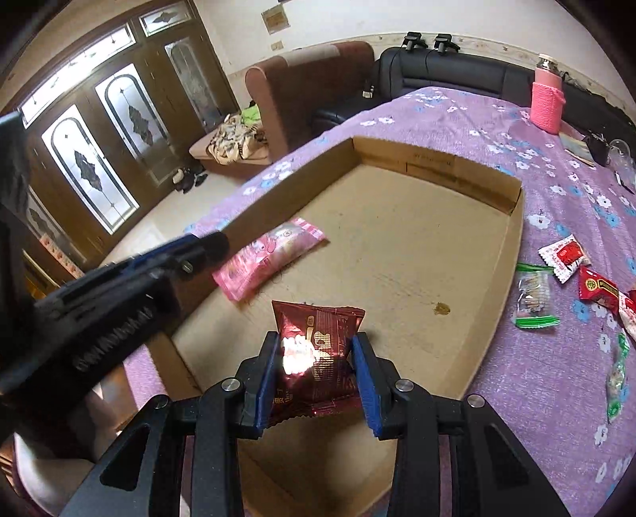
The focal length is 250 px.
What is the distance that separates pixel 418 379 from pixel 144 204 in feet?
10.40

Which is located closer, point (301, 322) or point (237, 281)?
point (301, 322)

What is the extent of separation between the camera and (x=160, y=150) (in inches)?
85.77

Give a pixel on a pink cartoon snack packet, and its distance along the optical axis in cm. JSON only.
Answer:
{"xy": [270, 254], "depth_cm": 19.3}

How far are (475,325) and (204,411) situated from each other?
15.8 centimetres

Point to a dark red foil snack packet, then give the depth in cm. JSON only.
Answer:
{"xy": [318, 326], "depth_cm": 11.5}

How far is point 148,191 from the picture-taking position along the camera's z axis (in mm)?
2292

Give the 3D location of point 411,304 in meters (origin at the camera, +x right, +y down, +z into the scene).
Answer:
(0.066, 0.020, 0.157)

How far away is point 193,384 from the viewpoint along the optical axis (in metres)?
0.15

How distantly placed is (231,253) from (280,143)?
127.0 cm

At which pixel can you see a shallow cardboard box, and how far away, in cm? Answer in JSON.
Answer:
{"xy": [437, 159], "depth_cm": 20.8}

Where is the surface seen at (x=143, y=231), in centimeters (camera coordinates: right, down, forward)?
(-186.1, -46.7, 216.4)

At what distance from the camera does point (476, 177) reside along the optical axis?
18.6 centimetres

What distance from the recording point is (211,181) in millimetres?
2264

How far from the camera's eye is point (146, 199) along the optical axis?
231.9 cm

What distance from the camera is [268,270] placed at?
19.6 cm

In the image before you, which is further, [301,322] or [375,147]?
[375,147]

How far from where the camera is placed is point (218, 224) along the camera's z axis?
0.864 ft

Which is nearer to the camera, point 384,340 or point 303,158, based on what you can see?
point 384,340

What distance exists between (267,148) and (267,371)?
1.56 meters
